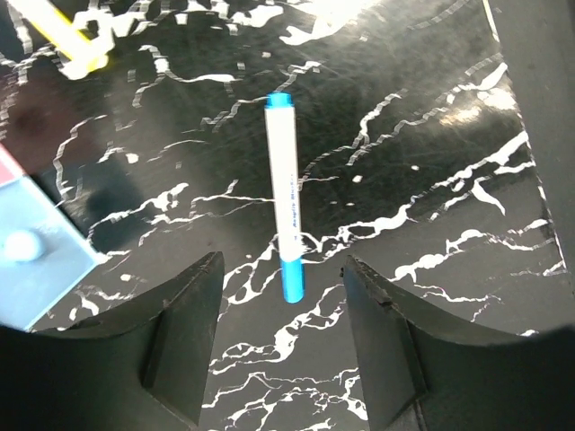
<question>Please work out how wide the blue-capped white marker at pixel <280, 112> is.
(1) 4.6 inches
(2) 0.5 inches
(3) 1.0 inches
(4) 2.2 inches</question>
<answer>2</answer>
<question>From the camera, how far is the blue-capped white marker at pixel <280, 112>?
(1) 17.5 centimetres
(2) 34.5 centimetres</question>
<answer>1</answer>
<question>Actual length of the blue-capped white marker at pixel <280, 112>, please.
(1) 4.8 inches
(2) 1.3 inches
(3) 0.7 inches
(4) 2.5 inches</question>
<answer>1</answer>
